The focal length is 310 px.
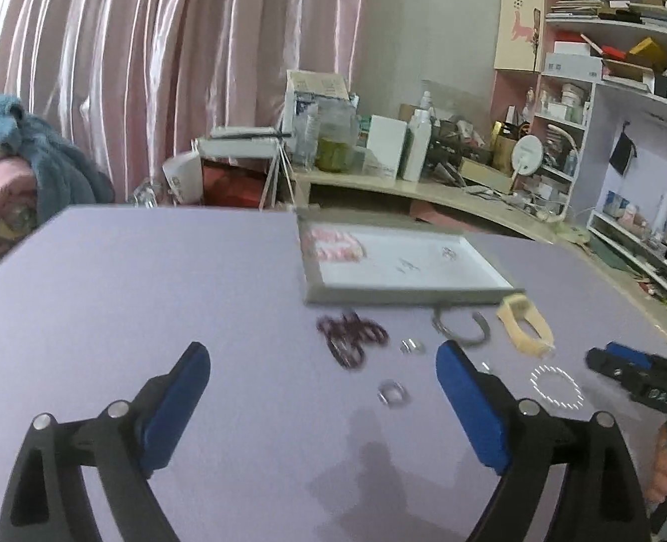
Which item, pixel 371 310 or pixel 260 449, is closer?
pixel 260 449

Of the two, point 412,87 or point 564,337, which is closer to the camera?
point 564,337

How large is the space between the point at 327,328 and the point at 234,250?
0.18 meters

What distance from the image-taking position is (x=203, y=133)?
3.231ft

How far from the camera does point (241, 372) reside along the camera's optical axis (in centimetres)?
22.7

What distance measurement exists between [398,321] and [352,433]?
0.14m

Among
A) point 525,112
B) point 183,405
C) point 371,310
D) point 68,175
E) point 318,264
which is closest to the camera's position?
point 183,405

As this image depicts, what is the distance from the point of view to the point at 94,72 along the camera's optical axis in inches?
26.84

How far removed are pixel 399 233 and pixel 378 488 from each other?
1.301 ft

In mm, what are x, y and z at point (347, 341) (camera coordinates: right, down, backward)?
(13, 64, -275)

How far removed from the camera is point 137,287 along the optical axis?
0.29 meters

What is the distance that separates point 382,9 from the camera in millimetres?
861

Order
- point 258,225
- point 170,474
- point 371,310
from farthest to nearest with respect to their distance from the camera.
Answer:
point 258,225 > point 371,310 > point 170,474

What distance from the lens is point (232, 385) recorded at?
0.21 m

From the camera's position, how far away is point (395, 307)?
13.09 inches

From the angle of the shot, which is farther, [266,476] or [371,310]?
[371,310]

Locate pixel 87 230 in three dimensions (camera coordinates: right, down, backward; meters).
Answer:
(-0.394, -0.064, -0.373)

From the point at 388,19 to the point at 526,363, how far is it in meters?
1.25

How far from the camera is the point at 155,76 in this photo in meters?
0.75

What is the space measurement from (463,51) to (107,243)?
1447 mm

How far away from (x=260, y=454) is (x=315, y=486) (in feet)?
0.14

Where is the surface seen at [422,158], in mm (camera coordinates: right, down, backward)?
(288, -358, -909)

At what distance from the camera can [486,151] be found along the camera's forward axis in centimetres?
112.3
